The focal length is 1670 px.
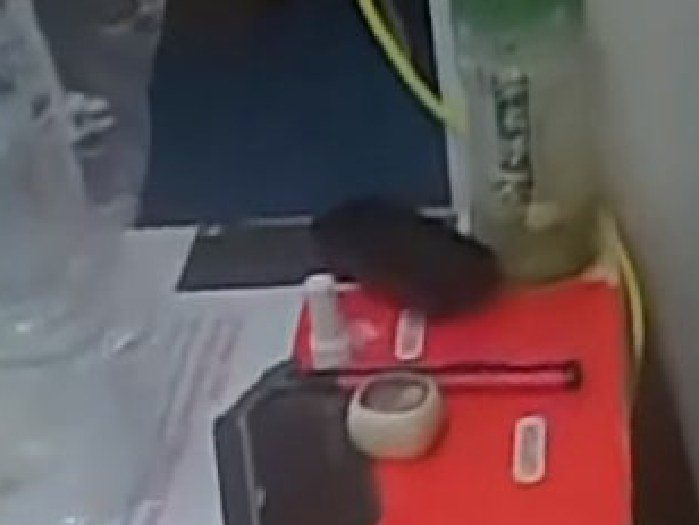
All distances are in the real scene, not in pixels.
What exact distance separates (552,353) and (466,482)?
0.285 ft

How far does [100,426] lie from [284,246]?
20.5 centimetres

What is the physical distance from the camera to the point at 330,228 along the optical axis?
89.1cm

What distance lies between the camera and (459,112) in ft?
2.811

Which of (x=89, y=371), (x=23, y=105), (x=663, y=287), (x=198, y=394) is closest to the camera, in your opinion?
(x=23, y=105)

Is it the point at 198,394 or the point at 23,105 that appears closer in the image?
the point at 23,105

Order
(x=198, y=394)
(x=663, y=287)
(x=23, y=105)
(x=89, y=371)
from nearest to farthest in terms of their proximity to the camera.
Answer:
(x=23, y=105)
(x=89, y=371)
(x=198, y=394)
(x=663, y=287)

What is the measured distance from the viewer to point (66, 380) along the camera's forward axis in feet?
2.283

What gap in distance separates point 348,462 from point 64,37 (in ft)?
0.743

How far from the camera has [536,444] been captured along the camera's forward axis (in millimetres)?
748

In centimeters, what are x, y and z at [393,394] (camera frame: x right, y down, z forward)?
(2.0, 5.9, 75.0)

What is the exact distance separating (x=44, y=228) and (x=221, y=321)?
18.6 cm

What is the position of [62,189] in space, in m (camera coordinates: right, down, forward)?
(-0.112, -0.028, 0.673)

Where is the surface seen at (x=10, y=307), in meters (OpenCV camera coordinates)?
(-0.134, 0.018, 0.679)

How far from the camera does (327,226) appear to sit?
0.890 meters

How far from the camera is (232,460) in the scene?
76.7 centimetres

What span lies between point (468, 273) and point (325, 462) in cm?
14.3

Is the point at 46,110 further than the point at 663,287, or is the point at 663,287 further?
the point at 663,287

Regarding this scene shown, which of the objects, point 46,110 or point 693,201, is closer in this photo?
point 46,110

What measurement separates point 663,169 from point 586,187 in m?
0.080

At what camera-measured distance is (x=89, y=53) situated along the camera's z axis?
2.156ft

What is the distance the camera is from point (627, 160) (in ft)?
2.971

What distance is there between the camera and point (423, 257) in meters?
0.873
